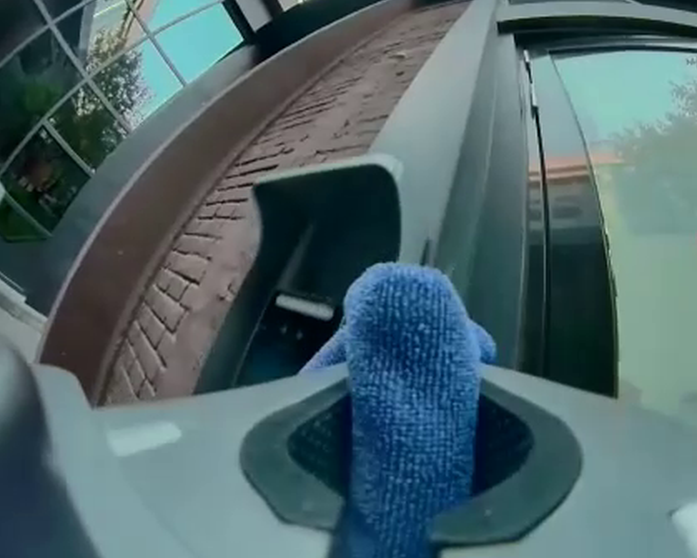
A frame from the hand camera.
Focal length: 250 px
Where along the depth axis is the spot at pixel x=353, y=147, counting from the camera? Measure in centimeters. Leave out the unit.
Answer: 55.6
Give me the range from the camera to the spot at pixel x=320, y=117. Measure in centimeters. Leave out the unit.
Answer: 77.2
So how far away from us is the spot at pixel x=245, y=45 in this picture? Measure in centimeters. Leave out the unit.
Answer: 336.6
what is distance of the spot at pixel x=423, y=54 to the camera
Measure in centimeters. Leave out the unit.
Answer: 75.7
